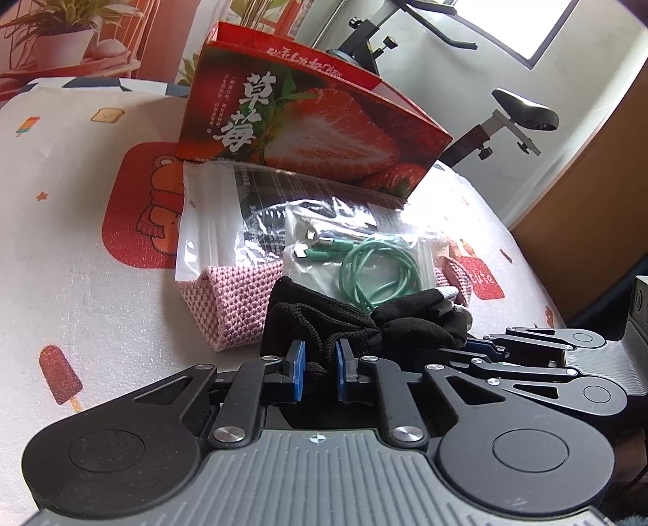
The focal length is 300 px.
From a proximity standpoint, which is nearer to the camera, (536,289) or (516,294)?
(516,294)

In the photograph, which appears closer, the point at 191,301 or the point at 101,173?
the point at 191,301

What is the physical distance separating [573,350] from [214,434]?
227 millimetres

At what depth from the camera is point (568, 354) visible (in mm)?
148

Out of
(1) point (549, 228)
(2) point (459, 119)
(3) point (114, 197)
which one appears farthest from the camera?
(2) point (459, 119)

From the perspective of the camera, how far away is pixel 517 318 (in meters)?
0.382

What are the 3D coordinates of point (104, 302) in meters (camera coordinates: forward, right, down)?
(0.160, -0.138, 0.019)

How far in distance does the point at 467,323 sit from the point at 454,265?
0.096 meters

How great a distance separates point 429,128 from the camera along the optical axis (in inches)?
12.30

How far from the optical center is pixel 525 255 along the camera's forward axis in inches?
23.97

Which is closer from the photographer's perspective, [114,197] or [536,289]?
[114,197]

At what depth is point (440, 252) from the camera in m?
0.313

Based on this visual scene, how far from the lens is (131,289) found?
176 millimetres

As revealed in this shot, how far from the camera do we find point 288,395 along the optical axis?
94 millimetres

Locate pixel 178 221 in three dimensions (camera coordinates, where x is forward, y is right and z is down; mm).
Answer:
(230, -115, -42)

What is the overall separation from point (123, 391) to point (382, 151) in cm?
34.0

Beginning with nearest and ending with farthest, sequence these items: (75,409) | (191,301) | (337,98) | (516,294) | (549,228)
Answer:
1. (75,409)
2. (191,301)
3. (337,98)
4. (516,294)
5. (549,228)

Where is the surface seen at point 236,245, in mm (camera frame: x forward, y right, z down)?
(217, -60, -20)

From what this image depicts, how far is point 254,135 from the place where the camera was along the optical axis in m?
0.279

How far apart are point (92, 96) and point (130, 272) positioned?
33.5 centimetres

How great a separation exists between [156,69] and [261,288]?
0.751 meters

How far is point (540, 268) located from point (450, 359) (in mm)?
612

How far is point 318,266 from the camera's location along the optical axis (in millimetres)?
218
